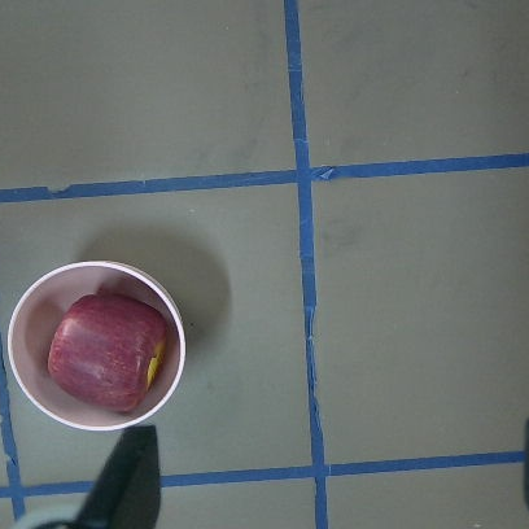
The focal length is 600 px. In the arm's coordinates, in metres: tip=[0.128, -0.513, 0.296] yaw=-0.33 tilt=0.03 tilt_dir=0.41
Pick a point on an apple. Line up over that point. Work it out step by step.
Apple: at (109, 352)
Going straight down, the gripper lands at: (304, 263)
Error right in the picture ≈ -0.130 m
Error up in the picture ≈ -0.044 m
Picture right, in the arm's axes = (cos(yaw), sin(yaw)) = (cos(-0.33), sin(-0.33)) = (0.946, -0.324)
Picture up, in the arm's axes = (-sin(yaw), cos(yaw)) = (0.324, 0.946)
Move = error right × picture right + error up × picture up = -0.130 × (0.946, -0.324) + (-0.044) × (0.324, 0.946) = (-0.137, 0.000) m
Goal = tip + move = (0.128, -0.513) + (-0.137, 0.000) = (-0.009, -0.513) m
Distance to move = √((-0.137)² + 0.000²) = 0.137 m
Lined up to begin with (within 0.02 m)? 0.137 ≥ 0.02, so no
